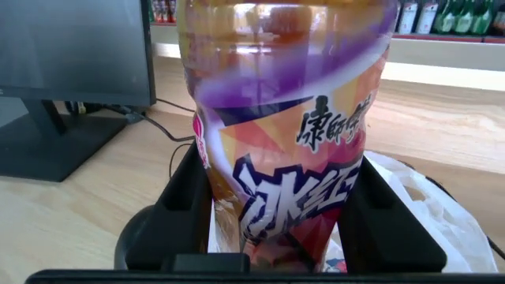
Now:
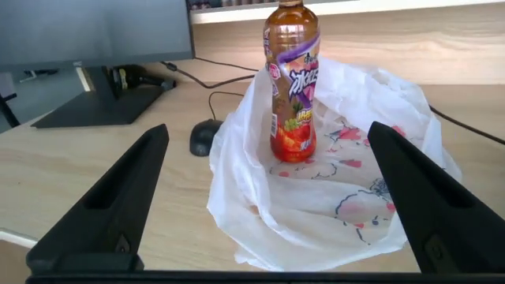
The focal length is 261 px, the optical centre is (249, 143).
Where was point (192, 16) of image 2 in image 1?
[156, 47]
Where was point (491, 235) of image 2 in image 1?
on the gripper
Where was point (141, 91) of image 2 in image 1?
[97, 122]
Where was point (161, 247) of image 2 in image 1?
out of view
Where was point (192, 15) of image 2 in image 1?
[154, 46]
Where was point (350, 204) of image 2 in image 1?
out of view
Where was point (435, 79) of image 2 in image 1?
[484, 165]
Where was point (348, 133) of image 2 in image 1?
hidden
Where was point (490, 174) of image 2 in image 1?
out of view
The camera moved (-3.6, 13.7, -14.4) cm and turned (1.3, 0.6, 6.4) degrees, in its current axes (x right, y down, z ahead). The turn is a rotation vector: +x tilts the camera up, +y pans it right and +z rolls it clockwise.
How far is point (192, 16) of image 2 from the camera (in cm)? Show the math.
Match in image 1: (156, 47)
Lens distortion: small
Without the rotation = (156, 47) rotated by (-1.3, -0.6, -6.4) degrees = (144, 64)
Disparity in x = 144 - 192 = -48 px
Pixels from centre = 144 - 249 = -105 px
Depth = (focal length * move right - pixels from centre * move ahead) / disparity = (261 * (-3.6) - (-105) * (-14.4)) / (-48) = (-939.6 - 1512) / (-48) = -2451.6 / (-48) = 51.1 cm
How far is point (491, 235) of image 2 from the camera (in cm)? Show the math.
Match in image 1: it moves with the camera, so can't triangulate
Depth: about 6.5 cm
